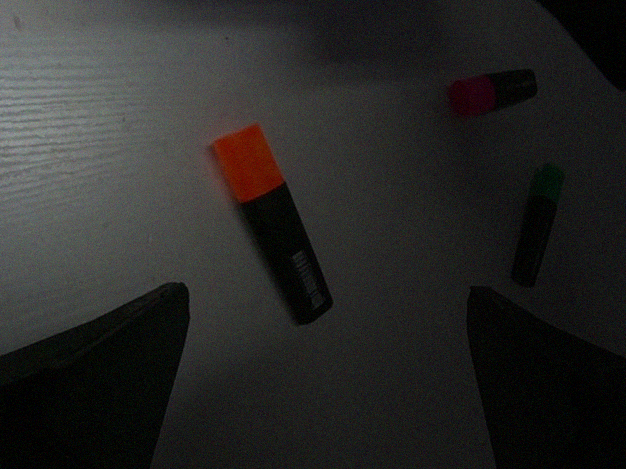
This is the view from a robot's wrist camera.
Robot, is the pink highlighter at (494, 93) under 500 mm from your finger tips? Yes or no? yes
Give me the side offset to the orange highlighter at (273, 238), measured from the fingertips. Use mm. left 29 mm
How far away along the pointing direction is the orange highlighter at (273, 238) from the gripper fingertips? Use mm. 76 mm
